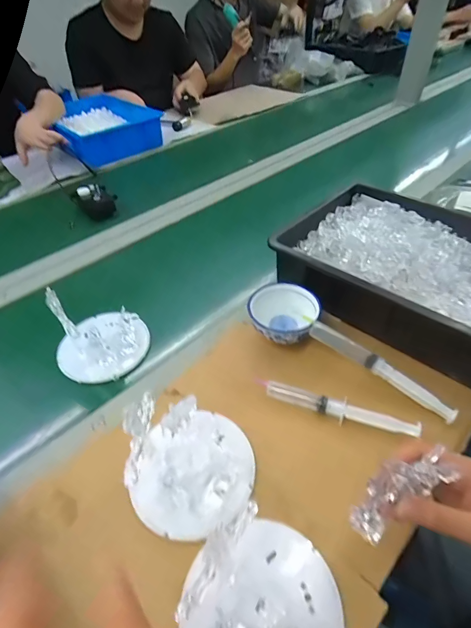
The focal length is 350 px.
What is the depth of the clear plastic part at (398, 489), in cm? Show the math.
Endpoints: (351, 527), (444, 452)
Real size ≈ 8.7 cm
Size in pixels = √((444 - 351)² + (527 - 452)²) = 119 px
Distance = focal length × real size / size in pixels = 350 × 8.7 / 119 = 25.6 cm
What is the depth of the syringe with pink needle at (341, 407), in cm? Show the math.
Endpoints: (265, 389), (421, 434)
Real size ≈ 19.1 cm
Size in pixels = √((421 - 265)² + (434 - 389)²) = 162 px
Distance = focal length × real size / size in pixels = 350 × 19.1 / 162 = 41.3 cm
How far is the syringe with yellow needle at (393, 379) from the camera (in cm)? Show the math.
Endpoints: (311, 325), (456, 417)
Real size ≈ 21.2 cm
Size in pixels = √((456 - 311)² + (417 - 325)²) = 172 px
Distance = focal length × real size / size in pixels = 350 × 21.2 / 172 = 43.1 cm
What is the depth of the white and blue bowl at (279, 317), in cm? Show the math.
Endpoints: (247, 312), (320, 312)
Real size ≈ 10.4 cm
Size in pixels = 320 - 247 = 73 px
Distance = focal length × real size / size in pixels = 350 × 10.4 / 73 = 49.9 cm
